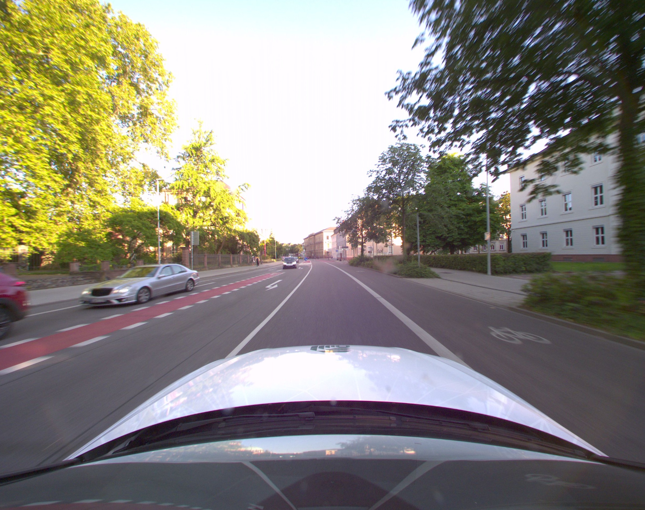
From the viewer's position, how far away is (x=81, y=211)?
29674mm

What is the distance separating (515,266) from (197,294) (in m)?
18.9

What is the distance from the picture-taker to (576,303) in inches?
213

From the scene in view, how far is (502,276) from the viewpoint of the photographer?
50.5 feet

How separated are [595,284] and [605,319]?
50.6 inches

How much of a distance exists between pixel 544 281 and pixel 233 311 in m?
8.47

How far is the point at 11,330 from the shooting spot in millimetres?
5106

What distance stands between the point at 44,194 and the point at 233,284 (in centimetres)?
2265

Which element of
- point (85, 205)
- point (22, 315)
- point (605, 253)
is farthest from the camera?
point (85, 205)

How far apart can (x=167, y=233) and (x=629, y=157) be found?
101ft

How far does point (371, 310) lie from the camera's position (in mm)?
6531

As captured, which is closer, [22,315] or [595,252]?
[22,315]

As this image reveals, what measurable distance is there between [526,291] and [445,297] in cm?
237

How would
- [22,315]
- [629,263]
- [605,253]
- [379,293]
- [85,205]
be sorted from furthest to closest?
[85,205] > [605,253] > [379,293] > [22,315] > [629,263]

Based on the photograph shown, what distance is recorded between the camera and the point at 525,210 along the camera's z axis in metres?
33.2

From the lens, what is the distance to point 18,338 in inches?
201

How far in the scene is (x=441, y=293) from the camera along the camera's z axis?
9.51 metres

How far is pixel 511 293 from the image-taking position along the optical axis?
9183 mm

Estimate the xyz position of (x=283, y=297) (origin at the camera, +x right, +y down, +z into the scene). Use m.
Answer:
(-1.61, 1.62, 8.92)

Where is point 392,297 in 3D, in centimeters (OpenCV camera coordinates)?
(234, 157, 865)

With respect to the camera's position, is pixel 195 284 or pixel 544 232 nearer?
pixel 195 284

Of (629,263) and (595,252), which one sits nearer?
(629,263)

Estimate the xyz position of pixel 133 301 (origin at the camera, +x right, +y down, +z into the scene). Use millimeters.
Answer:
(-6696, 1648, 8329)
